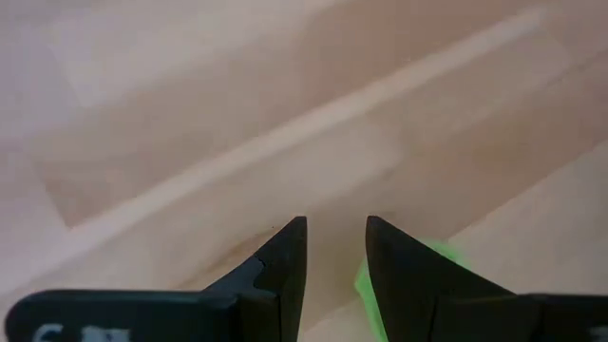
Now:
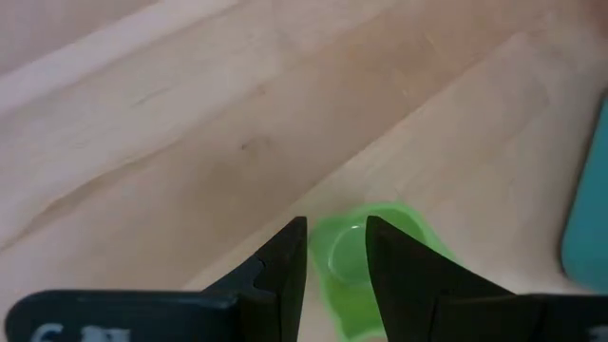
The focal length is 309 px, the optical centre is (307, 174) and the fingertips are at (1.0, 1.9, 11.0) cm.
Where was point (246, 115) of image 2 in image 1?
[375, 194]
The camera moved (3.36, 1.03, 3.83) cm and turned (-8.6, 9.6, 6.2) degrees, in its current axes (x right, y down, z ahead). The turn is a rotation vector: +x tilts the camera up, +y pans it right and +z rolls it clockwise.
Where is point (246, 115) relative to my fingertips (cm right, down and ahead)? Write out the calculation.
Same point in image 1: (375, 194)
Lens distortion: small
Without the rotation = (375, 194) rotated by (8.6, -9.6, -6.2) degrees = (322, 143)
Parallax in x = 322 - 246 = 76 px
Pixels from centre = 322 - 307 = 15 px
Depth = (focal length * move right - pixels from centre * move ahead) / parallax = (309 * 3.36 - 15 * 3.83) / 76 = (1038.24 - 57.45) / 76 = 980.79 / 76 = 12.9 cm
Right of the camera = (x - centre x) * depth / focal length = (246 - 307) * 12.9 / 309 = -2.5 cm
Down from the camera = (y - centre y) * depth / focal length = (115 - 174) * 12.9 / 309 = -2.5 cm
Offset = (right, down, depth) - fingertips = (-2.5, -2.5, 12.9) - (1.0, 1.9, 11.0) = (-3.5, -4.4, 1.9) cm
Would closing now pinch that exact spot? no
